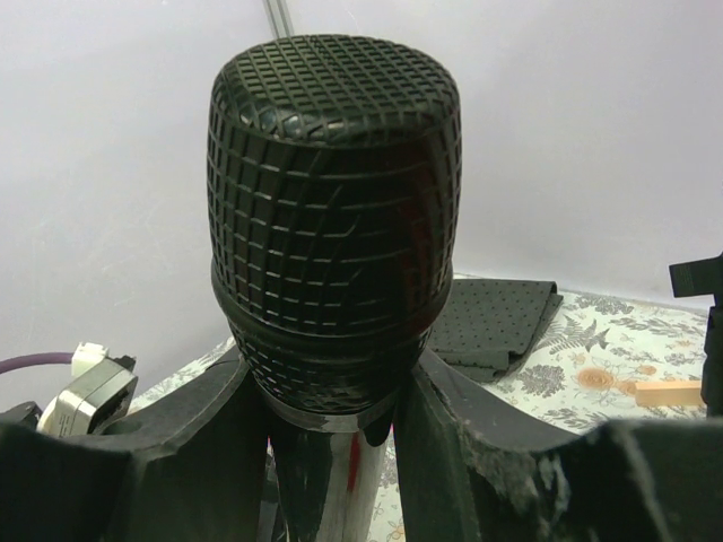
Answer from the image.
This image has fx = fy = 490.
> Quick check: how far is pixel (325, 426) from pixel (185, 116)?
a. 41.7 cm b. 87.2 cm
b. 87.2 cm
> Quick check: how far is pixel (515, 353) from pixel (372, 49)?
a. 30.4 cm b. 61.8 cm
b. 61.8 cm
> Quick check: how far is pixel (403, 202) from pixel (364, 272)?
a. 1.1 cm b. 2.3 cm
a. 1.1 cm
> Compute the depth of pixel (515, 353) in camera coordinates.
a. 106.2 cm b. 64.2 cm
b. 64.2 cm
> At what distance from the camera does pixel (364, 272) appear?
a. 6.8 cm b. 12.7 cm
a. 6.8 cm
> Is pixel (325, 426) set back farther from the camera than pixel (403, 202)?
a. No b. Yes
b. Yes
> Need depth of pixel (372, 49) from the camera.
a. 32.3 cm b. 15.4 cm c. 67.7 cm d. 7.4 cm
d. 7.4 cm
